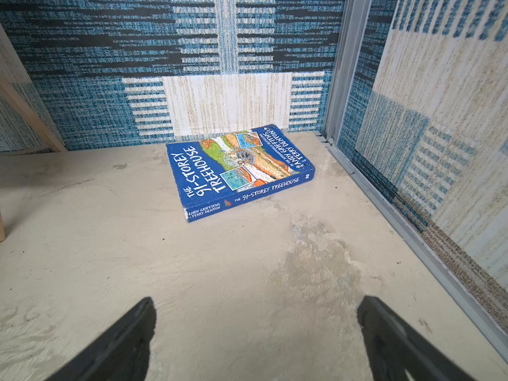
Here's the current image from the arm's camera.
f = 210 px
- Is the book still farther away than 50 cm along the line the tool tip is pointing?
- no
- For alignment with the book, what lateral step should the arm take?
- Close to 4.5 cm left.
